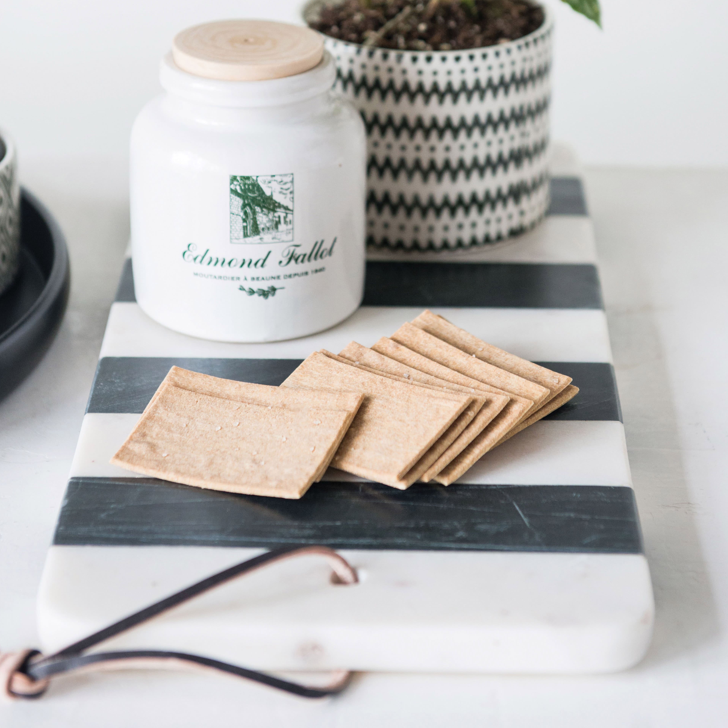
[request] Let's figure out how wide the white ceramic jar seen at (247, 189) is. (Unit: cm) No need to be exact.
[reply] 7cm
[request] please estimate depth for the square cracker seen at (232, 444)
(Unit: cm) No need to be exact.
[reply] 45cm
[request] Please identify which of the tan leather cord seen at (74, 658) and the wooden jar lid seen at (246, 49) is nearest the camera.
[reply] the tan leather cord
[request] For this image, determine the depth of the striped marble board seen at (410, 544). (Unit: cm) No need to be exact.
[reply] 42cm
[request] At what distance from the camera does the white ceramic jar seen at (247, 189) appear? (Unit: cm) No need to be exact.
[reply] 48cm
